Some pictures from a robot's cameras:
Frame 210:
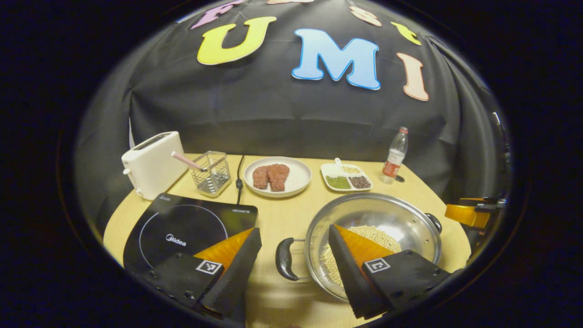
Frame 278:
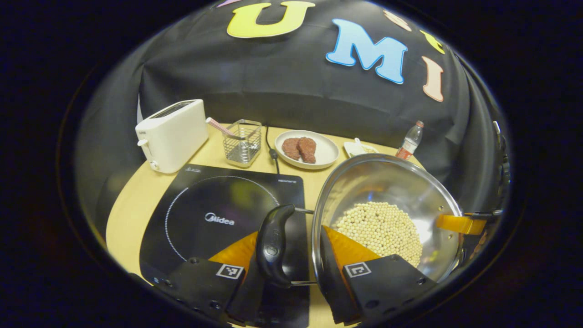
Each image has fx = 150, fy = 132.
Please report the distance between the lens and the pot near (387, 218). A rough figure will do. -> It's about 19 centimetres away.
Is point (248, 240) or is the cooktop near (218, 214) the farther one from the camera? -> The cooktop near (218, 214) is more distant.
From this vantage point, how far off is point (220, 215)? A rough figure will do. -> Somewhere near 19 centimetres.
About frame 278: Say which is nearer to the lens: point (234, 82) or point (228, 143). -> Closer: point (228, 143)
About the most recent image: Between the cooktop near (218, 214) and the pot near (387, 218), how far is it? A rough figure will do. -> It's about 27 centimetres.
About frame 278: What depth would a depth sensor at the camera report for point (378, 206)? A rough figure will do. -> Roughly 21 centimetres.
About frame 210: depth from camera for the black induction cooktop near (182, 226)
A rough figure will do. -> It's 19 centimetres away.
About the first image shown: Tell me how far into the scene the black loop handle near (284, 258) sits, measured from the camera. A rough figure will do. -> That's 14 centimetres.
